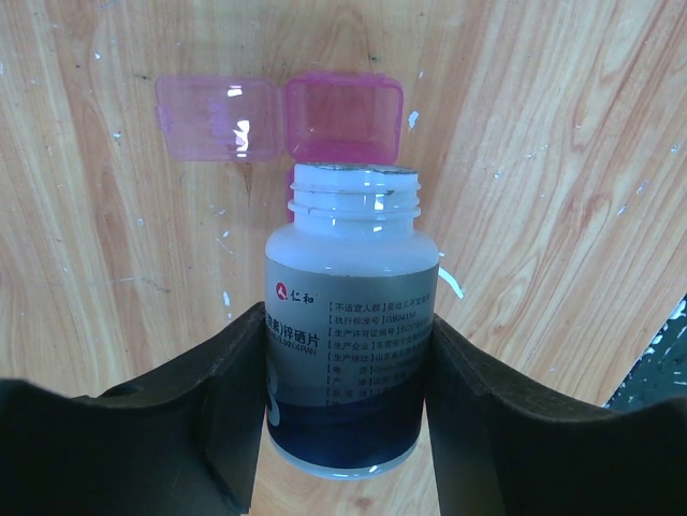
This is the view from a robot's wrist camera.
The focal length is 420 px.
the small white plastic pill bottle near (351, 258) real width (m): 0.046
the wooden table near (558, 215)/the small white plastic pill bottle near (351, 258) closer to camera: small white plastic pill bottle
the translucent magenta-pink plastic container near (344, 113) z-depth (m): 0.154
